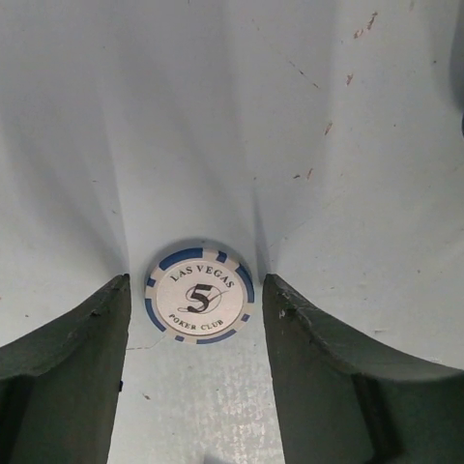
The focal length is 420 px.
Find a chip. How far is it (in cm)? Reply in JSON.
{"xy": [199, 290], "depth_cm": 15.0}
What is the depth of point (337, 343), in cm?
8.5
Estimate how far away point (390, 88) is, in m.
0.125
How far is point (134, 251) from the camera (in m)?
0.146
